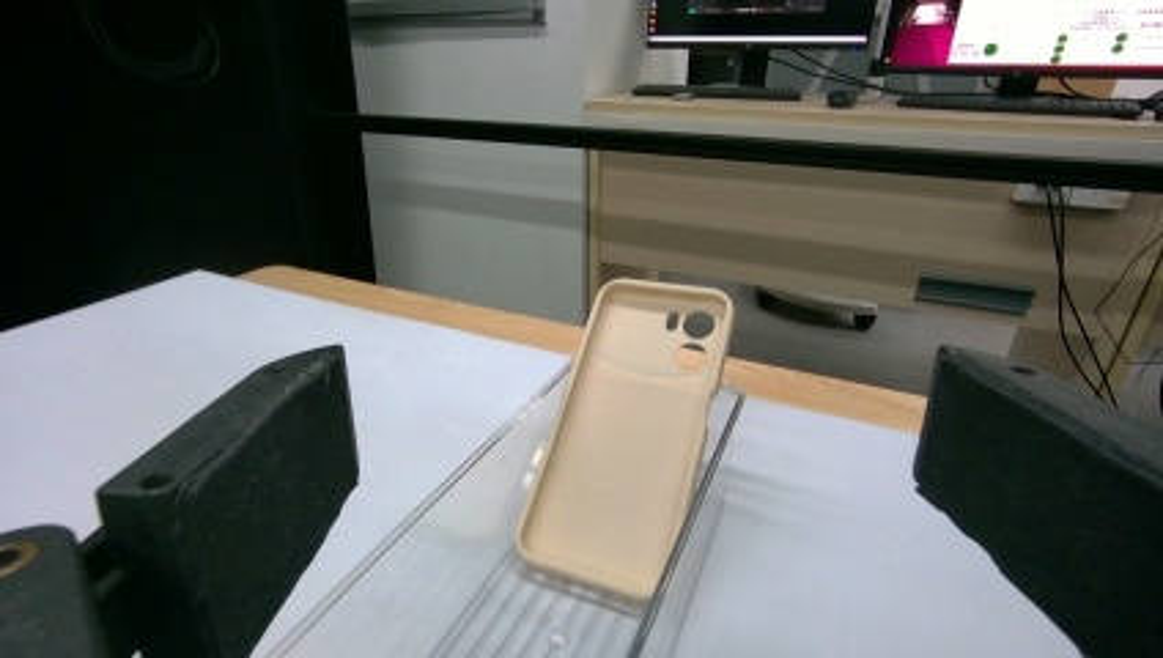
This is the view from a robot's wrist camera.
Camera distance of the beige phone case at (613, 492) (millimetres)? Around 303mm.
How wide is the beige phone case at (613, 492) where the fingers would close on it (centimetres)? My estimate is 7.7cm.
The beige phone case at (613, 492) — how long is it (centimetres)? 16.9cm.
